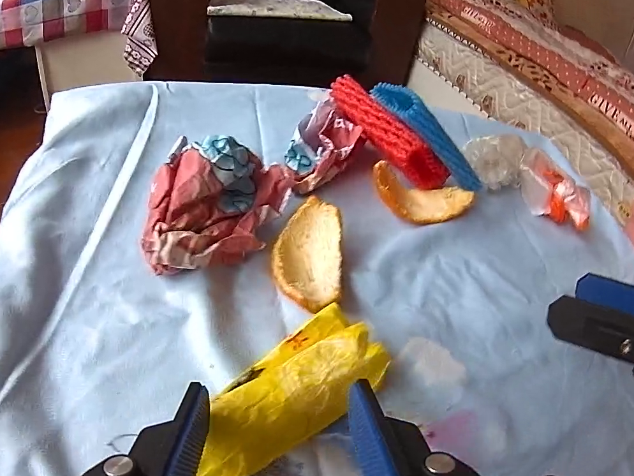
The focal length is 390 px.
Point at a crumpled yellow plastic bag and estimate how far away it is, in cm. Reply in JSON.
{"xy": [289, 402], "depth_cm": 13.5}
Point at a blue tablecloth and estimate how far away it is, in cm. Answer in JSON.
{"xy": [80, 307], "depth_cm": 17.5}
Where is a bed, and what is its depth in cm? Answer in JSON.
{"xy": [570, 90], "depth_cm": 65.7}
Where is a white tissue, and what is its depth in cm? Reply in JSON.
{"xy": [430, 364], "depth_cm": 17.6}
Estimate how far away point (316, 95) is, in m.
0.320
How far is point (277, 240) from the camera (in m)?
0.203
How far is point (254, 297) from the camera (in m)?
0.190
